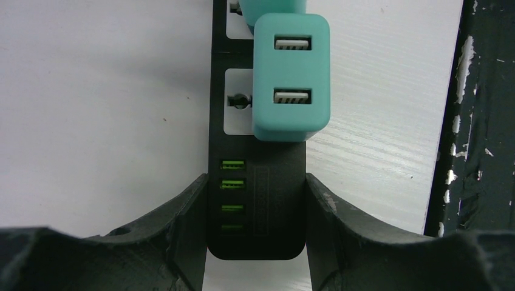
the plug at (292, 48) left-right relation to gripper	right
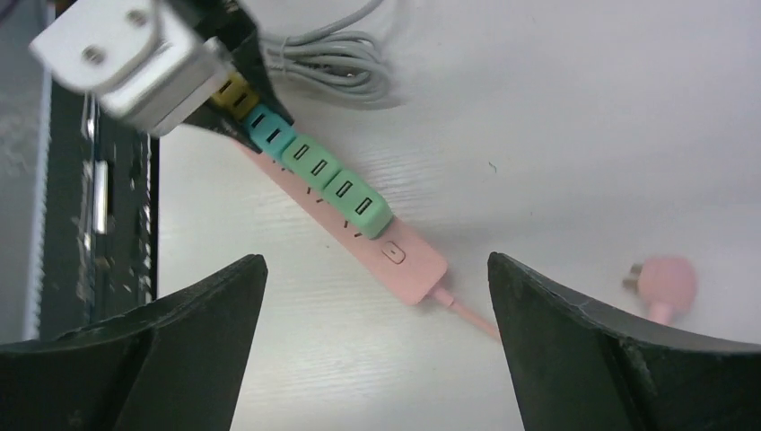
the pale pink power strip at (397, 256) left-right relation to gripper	right
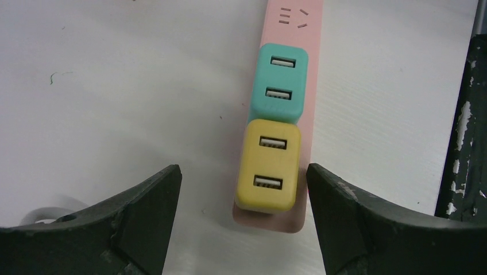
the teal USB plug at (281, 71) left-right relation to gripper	right
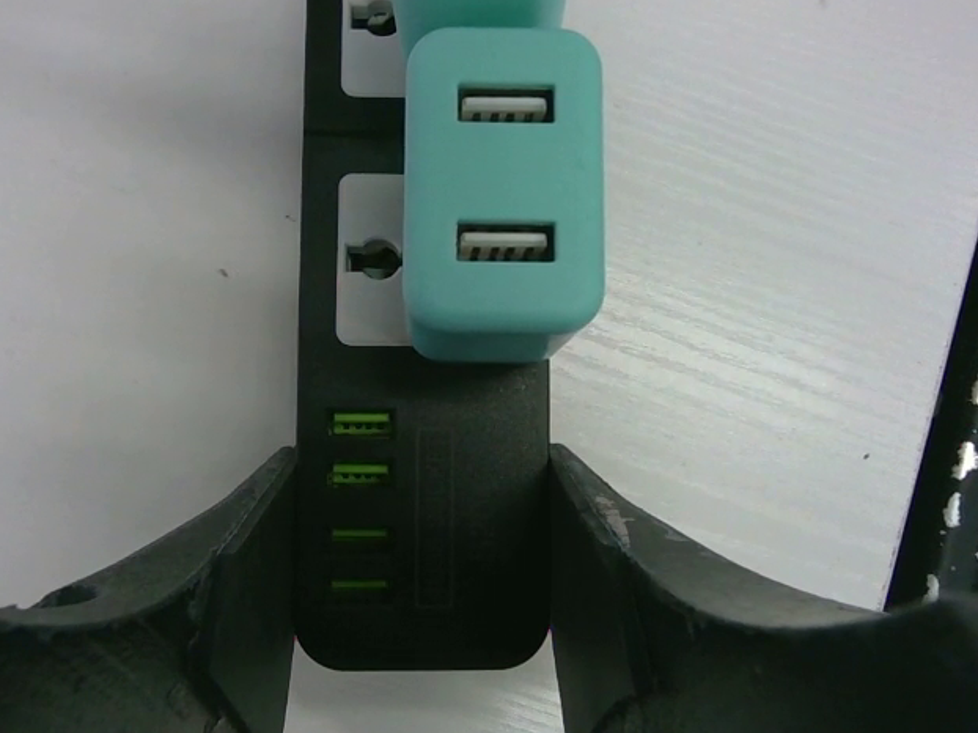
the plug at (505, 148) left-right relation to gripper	right
